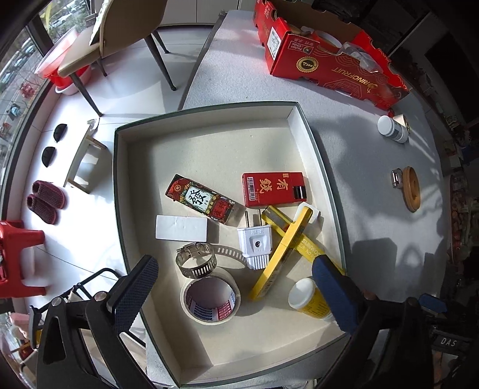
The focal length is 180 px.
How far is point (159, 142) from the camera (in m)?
0.190
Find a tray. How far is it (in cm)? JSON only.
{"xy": [208, 145], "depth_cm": 19.7}
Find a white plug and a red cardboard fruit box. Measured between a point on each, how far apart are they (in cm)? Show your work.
White plug: at (255, 239), depth ≈ 17.0 cm
Red cardboard fruit box: at (293, 56), depth ≈ 18.9 cm
Offset across the image ≈ 25.2 cm
Depth offset = 18.9 - 17.0 = 1.9 cm
Distance = √(offset across the image² + depth offset²) = √(25.2² + 1.9²) = 25.3 cm
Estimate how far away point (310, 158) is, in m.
0.194
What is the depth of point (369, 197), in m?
0.225
